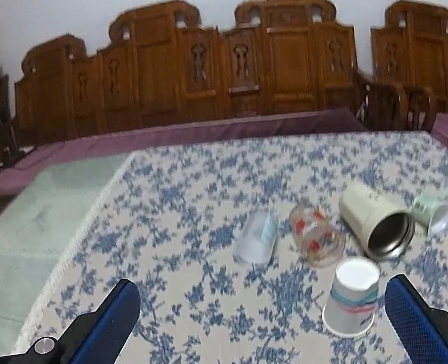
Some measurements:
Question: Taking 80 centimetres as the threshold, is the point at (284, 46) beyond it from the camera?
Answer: yes

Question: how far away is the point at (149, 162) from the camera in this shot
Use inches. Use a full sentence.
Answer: The camera sees the point at (149, 162) at a depth of 34.5 inches.

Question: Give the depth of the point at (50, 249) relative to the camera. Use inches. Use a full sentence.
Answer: Along the camera's viewing axis, the point at (50, 249) is 22.7 inches out.

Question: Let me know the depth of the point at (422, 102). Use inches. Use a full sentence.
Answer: From the lens, the point at (422, 102) is about 37.1 inches away.

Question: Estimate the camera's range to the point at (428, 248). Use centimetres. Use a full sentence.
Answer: The range from the camera to the point at (428, 248) is 42.6 centimetres.

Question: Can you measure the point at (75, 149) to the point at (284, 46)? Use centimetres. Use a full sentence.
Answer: The real-world distance between the point at (75, 149) and the point at (284, 46) is approximately 121.0 centimetres.

